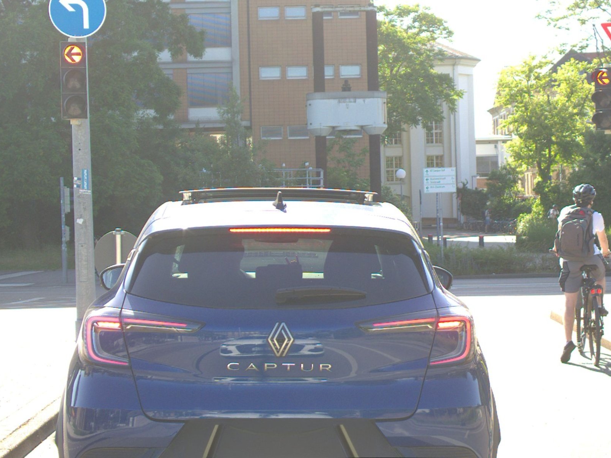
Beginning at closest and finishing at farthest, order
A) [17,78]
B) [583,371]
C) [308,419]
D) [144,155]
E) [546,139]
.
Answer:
[308,419], [583,371], [17,78], [144,155], [546,139]

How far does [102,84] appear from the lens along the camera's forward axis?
2105 inches

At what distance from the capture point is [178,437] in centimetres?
486

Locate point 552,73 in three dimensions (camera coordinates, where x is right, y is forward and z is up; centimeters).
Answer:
(1476, 7815, 924)

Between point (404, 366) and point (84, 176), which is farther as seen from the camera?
point (84, 176)

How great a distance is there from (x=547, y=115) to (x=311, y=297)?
2852 inches

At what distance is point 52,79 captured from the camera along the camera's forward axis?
5155 centimetres

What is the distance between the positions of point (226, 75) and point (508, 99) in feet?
56.4

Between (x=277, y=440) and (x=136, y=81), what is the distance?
5055cm

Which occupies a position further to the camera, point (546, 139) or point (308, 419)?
point (546, 139)

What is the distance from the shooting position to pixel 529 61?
260 ft

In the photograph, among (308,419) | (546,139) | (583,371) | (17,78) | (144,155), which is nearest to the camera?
(308,419)

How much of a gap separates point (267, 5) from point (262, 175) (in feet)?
131

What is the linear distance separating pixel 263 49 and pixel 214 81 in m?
3.54

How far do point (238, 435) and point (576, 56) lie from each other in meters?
67.9

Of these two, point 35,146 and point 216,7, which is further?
point 216,7

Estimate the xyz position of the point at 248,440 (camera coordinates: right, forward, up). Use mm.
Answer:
(-212, 4869, -781)

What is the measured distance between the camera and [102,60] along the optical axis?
54681mm

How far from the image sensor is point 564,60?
6882 cm

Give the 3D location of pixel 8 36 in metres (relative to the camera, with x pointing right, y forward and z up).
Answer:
(-11.29, 50.00, 7.31)

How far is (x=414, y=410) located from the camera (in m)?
4.89

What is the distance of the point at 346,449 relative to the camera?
15.9 feet

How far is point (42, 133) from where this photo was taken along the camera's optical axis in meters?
51.7
